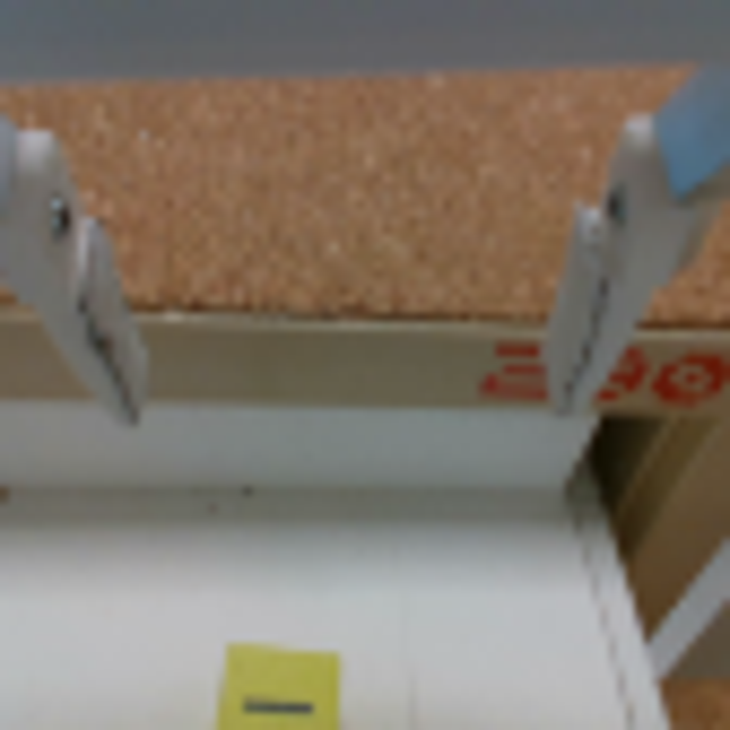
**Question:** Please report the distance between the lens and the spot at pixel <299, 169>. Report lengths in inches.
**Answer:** That's 12 in.

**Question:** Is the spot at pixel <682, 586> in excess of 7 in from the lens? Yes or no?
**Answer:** yes

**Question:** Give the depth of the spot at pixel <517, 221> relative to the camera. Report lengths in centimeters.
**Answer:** Close to 30 cm.

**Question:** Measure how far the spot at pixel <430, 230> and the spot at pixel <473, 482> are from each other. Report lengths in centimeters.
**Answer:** About 11 cm apart.

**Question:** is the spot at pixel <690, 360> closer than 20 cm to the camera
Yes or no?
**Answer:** no

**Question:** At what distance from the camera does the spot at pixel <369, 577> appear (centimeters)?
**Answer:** Maybe 33 cm.

